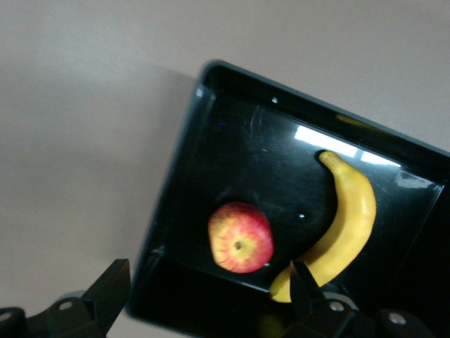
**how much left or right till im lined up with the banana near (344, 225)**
14.3 centimetres right

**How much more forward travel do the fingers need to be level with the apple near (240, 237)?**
~10.9 centimetres

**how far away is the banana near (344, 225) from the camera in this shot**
~30.6 centimetres

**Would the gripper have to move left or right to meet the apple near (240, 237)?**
Right

